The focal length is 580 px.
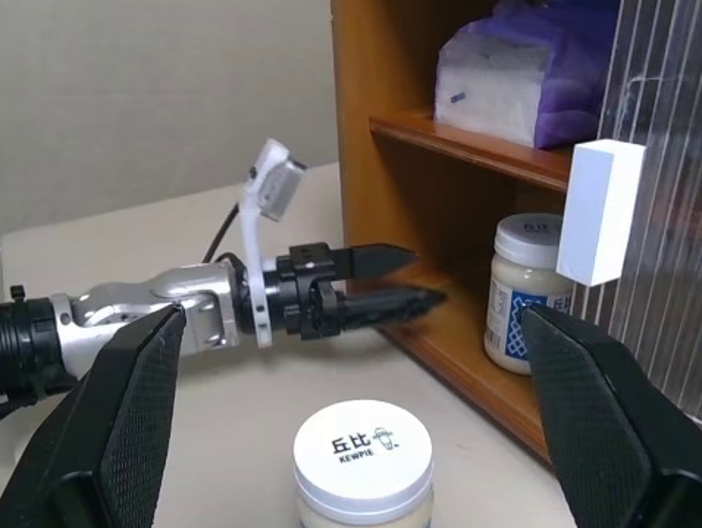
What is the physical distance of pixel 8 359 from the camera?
30.3cm

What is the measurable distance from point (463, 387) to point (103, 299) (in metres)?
0.232

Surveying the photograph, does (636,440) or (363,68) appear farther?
(363,68)

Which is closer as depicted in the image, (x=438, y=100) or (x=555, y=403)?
(x=555, y=403)

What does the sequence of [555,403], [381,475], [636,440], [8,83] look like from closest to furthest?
1. [636,440]
2. [555,403]
3. [381,475]
4. [8,83]

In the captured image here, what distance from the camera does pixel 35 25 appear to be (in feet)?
2.909

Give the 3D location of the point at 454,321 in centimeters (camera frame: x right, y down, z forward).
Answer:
(7.5, 4.2, 43.1)

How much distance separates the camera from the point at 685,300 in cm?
23.6

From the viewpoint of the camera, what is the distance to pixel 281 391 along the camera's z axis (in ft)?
1.321

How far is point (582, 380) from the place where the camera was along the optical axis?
88 millimetres

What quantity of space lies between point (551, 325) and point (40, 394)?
311 millimetres

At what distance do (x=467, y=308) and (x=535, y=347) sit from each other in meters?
0.345

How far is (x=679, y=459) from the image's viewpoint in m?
0.070

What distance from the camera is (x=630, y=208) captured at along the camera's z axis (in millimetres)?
240

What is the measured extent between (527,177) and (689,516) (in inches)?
9.86

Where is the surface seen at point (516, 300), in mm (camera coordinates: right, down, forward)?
(97, 22, 349)

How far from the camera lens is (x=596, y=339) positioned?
0.092 metres

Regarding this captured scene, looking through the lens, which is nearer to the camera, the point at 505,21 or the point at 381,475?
the point at 381,475

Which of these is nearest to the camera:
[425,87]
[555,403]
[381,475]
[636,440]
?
[636,440]

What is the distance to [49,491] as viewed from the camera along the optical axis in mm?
62

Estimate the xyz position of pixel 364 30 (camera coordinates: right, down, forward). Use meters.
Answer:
(0.009, -0.153, 0.388)

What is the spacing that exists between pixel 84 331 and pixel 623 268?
0.912 feet
